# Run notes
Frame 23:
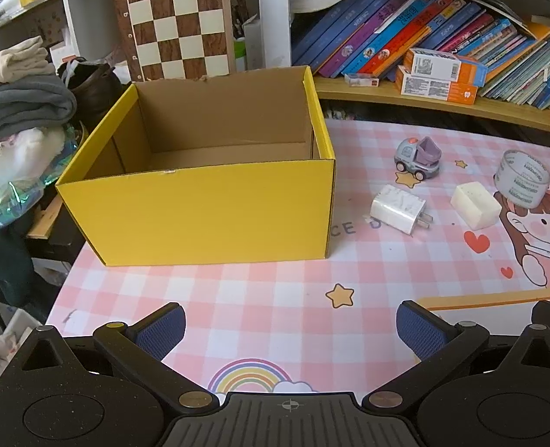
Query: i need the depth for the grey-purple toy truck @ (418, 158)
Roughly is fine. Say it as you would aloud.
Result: thirty-nine centimetres
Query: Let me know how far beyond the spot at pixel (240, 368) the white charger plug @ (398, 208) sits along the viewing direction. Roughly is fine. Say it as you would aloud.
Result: eight centimetres
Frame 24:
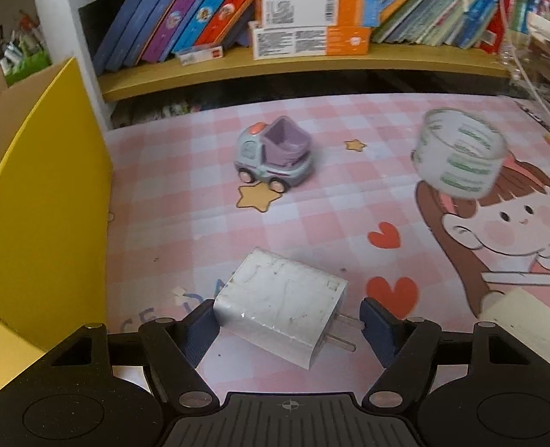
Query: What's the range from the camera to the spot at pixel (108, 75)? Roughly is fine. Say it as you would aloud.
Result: thirty-six centimetres
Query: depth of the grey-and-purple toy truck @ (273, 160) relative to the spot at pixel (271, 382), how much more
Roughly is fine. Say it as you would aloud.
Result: eight centimetres
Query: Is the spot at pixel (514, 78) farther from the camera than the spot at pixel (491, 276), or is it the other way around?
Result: the spot at pixel (514, 78)
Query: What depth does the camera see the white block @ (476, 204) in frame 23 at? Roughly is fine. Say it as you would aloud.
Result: thirty-two centimetres
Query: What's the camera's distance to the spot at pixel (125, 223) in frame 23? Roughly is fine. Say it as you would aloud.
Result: twenty-eight centimetres
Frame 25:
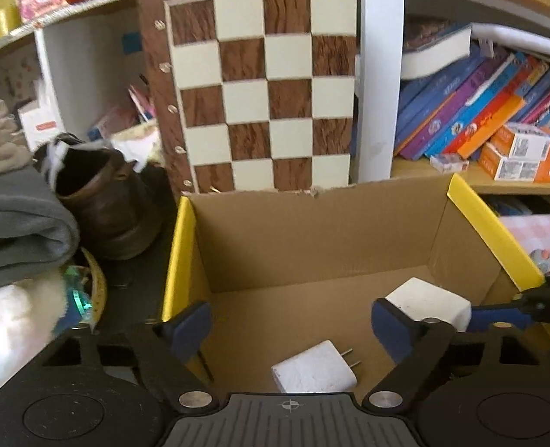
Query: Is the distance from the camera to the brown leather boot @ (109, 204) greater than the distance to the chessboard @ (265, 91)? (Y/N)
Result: Y
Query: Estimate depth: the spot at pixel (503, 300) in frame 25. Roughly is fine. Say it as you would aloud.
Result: twenty centimetres
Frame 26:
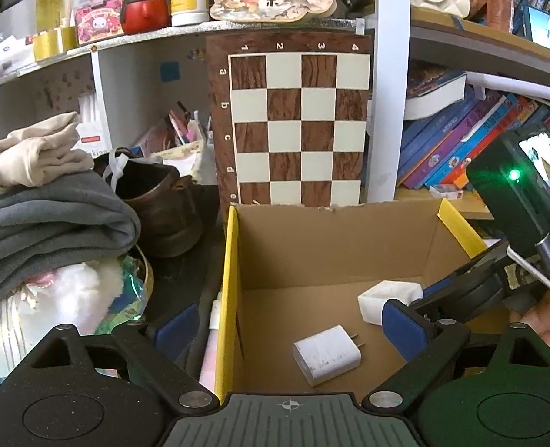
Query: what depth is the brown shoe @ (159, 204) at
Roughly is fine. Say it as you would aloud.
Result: thirty-three centimetres
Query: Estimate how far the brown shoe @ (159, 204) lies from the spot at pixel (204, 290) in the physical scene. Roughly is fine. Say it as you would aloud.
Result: ten centimetres
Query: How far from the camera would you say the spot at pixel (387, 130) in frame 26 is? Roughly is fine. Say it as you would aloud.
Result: thirty-eight centimetres
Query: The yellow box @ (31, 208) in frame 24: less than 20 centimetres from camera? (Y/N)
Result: Y
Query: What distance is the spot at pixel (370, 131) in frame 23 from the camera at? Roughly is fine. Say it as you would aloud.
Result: forty-nine centimetres
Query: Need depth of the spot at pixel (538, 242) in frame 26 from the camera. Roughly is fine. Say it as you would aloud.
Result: eleven centimetres
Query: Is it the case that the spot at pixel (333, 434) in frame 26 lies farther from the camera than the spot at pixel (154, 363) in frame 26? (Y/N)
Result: N
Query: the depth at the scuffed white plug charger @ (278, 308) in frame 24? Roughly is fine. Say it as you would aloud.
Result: thirteen centimetres
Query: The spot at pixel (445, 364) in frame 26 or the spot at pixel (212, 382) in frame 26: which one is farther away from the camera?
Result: the spot at pixel (212, 382) in frame 26
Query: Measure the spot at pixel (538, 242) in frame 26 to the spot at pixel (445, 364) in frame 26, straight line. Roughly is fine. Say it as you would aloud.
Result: ten centimetres
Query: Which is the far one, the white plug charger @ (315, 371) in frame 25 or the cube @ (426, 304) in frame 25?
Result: the white plug charger
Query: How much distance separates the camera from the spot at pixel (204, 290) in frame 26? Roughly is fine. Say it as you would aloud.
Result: thirty-four centimetres
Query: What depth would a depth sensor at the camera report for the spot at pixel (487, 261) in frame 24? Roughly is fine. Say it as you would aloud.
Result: twenty centimetres
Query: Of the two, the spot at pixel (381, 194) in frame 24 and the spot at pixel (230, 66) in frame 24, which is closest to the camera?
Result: the spot at pixel (381, 194) in frame 24
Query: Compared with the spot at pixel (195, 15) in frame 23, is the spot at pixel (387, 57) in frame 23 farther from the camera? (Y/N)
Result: Y
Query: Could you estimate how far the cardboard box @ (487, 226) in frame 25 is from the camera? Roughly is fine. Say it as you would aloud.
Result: twenty-two centimetres
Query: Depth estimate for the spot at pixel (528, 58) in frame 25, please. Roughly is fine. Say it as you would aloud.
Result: thirty-three centimetres
